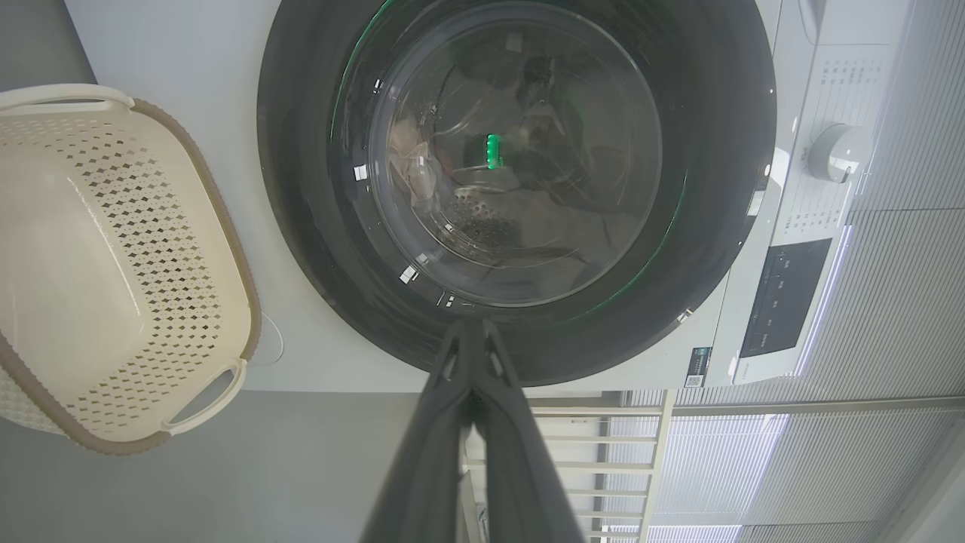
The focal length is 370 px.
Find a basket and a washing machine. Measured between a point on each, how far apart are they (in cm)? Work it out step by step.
Basket: at (129, 300), depth: about 43.5 cm
Washing machine: at (568, 168), depth: about 38.4 cm
Gap across the image: about 54.7 cm
Depth gap = 43.5 - 38.4 = 5.1 cm
Distance = sqrt(gap across the image^2 + depth gap^2) = sqrt(54.7^2 + 5.1^2) = 54.9 cm
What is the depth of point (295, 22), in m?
0.307
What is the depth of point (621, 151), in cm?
36.3
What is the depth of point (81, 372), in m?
0.373
